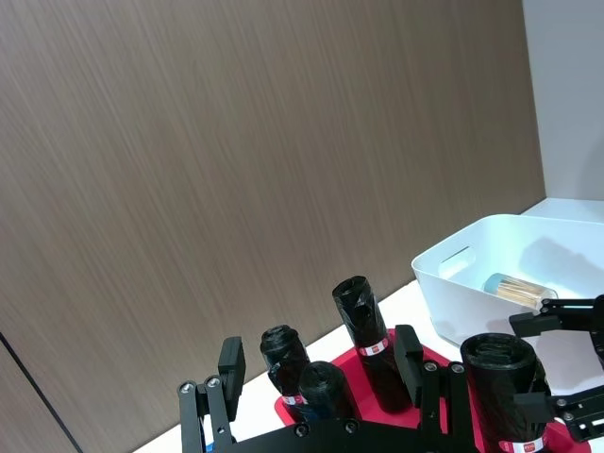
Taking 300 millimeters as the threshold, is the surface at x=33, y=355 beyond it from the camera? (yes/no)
Yes

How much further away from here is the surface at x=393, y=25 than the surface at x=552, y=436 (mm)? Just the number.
321

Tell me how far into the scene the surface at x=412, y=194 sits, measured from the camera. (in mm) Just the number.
677

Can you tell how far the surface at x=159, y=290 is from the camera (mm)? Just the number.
498

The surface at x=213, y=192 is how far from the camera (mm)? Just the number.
517

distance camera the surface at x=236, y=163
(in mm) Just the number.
527

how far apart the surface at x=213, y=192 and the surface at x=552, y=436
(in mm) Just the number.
447

